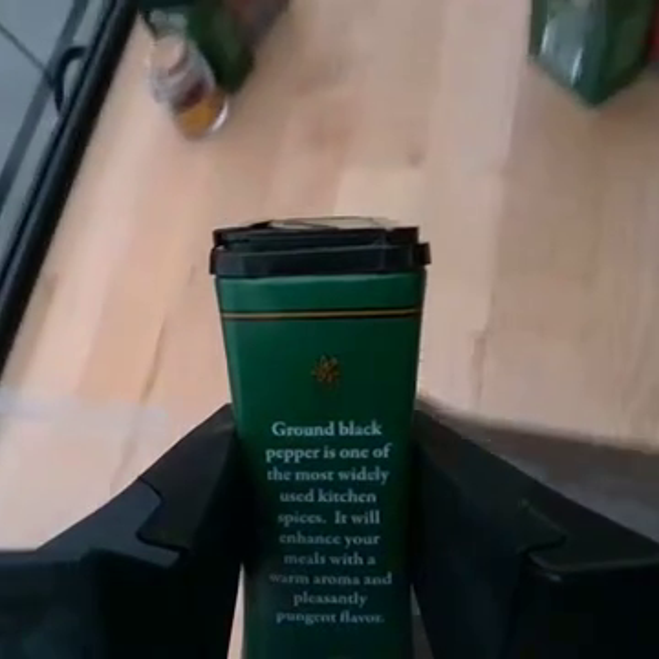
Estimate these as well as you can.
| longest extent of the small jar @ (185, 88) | 6.3 cm. |
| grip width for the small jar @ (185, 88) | 4.0 cm. |
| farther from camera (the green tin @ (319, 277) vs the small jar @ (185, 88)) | The small jar. |
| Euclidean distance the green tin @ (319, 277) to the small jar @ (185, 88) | 33.8 cm. |
